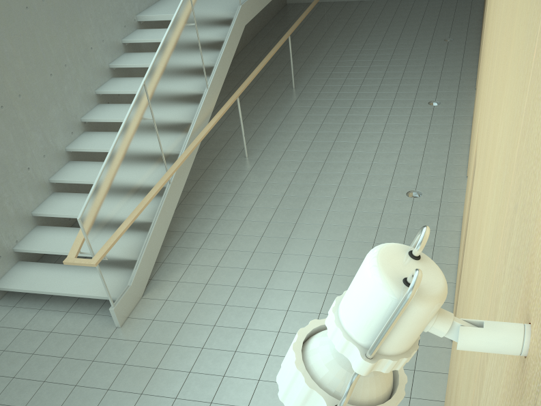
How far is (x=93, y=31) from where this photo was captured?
830 cm

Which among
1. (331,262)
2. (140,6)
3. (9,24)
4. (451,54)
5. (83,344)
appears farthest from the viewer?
(451,54)

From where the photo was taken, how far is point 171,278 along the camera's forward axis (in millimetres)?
6336

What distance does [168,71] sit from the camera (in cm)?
683

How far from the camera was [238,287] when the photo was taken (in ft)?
19.8

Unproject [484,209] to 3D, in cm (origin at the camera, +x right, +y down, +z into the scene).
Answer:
(56, 2, 156)

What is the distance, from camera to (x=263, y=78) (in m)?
11.7

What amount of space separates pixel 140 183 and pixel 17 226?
1624 mm

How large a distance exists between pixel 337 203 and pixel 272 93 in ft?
13.5

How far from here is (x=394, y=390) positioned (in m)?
0.52

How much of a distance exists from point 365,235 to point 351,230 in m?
0.18

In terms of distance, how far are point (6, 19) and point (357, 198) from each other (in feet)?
13.5

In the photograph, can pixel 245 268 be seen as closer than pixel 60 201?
Yes

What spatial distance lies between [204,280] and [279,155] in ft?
9.82

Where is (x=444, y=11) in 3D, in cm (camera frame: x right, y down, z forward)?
(382, -399, 1427)

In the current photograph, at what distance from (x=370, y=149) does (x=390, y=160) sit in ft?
1.48

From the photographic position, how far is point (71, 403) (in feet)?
15.8

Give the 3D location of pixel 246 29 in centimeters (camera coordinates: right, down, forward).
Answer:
(-46, -340, 1365)

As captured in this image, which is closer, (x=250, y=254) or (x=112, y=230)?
(x=112, y=230)

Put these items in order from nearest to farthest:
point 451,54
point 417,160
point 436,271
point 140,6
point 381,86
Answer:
point 436,271 → point 417,160 → point 140,6 → point 381,86 → point 451,54

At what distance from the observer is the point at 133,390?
486 cm

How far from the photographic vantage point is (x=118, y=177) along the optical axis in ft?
19.0
